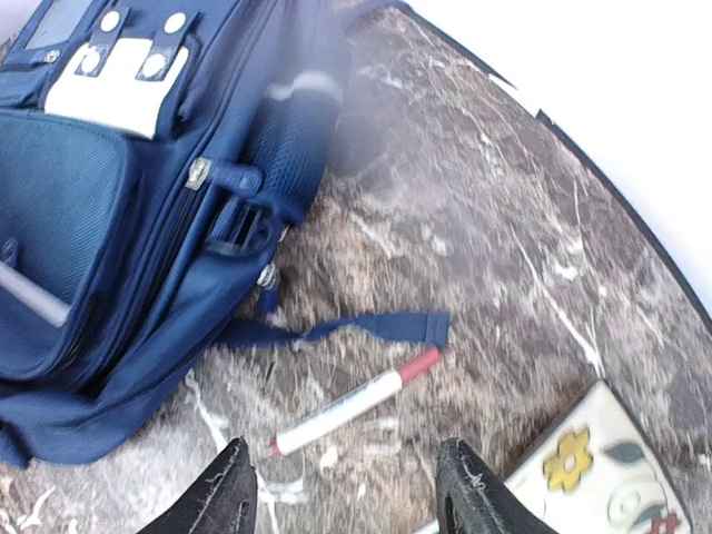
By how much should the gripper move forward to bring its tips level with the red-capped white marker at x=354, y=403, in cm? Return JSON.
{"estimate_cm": 11}

